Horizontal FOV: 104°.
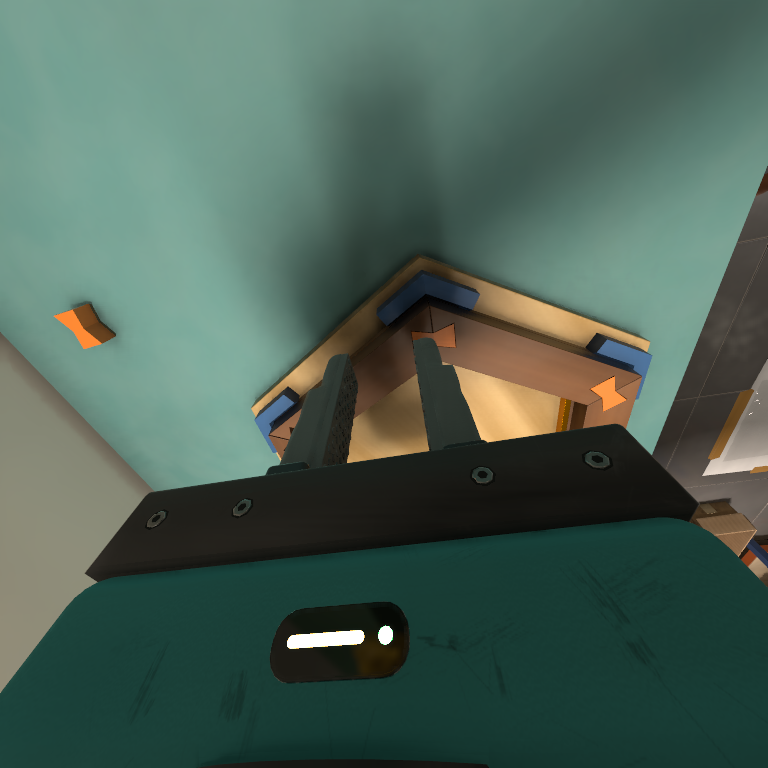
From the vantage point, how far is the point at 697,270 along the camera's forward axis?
0.185 metres

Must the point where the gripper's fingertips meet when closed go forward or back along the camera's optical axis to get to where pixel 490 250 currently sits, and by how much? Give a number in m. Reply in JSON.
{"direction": "forward", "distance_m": 0.027}

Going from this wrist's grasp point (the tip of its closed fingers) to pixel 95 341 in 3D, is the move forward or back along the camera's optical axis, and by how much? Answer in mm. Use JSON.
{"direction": "forward", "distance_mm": 45}

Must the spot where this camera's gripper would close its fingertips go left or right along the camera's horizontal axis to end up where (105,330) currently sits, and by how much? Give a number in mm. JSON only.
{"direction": "left", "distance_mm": 190}

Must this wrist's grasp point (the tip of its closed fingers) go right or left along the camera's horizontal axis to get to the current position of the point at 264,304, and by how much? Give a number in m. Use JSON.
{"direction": "left", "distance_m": 0.079}

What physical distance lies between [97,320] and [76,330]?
0.043 feet

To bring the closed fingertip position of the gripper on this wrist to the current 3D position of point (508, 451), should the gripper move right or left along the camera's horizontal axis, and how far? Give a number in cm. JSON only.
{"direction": "right", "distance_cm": 2.5}

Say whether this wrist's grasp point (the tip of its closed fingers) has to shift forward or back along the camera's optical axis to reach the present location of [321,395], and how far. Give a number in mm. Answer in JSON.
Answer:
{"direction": "back", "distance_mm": 34}

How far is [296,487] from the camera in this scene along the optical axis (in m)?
0.065

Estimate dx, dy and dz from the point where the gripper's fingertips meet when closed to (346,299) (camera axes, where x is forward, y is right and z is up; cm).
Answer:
(4.4, -2.5, 4.5)

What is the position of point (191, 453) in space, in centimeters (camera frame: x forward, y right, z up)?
(27.5, -17.7, -6.4)

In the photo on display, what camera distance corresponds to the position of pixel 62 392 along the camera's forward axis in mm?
238

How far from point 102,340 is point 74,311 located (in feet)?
0.070

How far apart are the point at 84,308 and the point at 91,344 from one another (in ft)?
0.076

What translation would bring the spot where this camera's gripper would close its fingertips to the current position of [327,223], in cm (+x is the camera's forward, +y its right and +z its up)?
(2.0, -3.3, 8.2)

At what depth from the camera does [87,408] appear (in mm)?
247

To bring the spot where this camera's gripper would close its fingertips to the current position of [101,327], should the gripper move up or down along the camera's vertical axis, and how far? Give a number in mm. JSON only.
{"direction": "up", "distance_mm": 28}

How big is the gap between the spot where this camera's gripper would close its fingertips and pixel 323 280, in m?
0.077

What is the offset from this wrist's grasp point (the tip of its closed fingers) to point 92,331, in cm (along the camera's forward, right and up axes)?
(4.4, -19.2, 2.4)

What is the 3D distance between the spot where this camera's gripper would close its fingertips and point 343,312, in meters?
0.067
